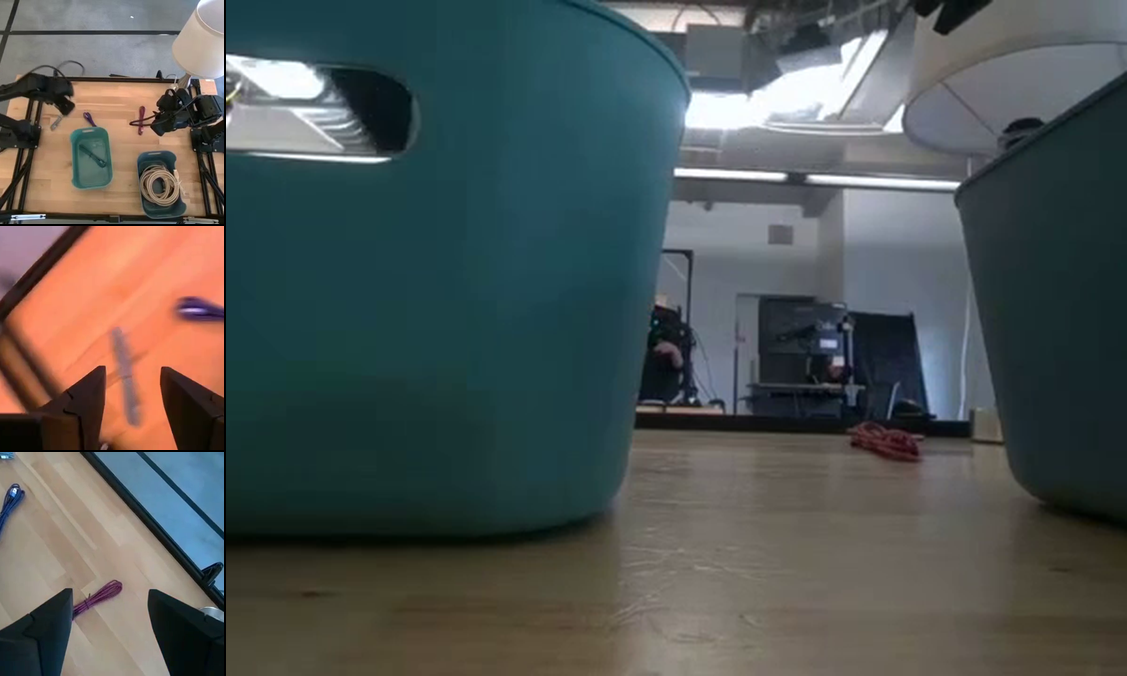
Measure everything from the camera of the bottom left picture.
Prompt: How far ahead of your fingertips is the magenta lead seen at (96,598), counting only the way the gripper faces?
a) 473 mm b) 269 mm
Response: b

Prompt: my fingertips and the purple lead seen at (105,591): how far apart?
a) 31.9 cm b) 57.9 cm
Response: a

